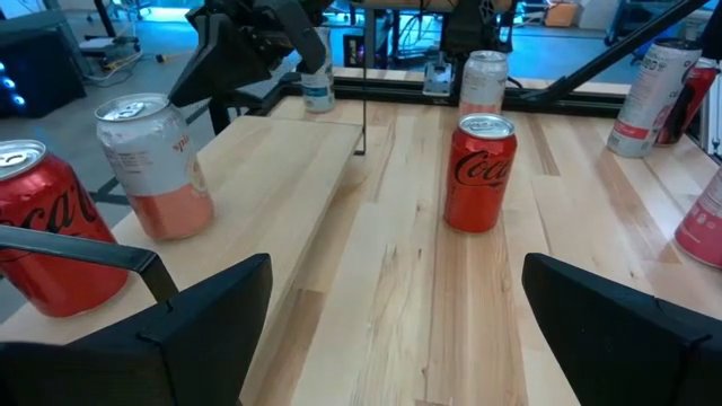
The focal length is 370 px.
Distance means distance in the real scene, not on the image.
What's the distance between the point at (x=493, y=200) and the point at (x=80, y=108)? Tell me briefly.
Best guess: 341.3 cm.
checking depth order, the point at (x=58, y=44) or the point at (x=225, y=235) nearer the camera? Tell me briefly.
The point at (x=225, y=235).
Quick one: depth of the point at (x=310, y=314)? Tell me briefly.
Somewhere near 33.0 cm.
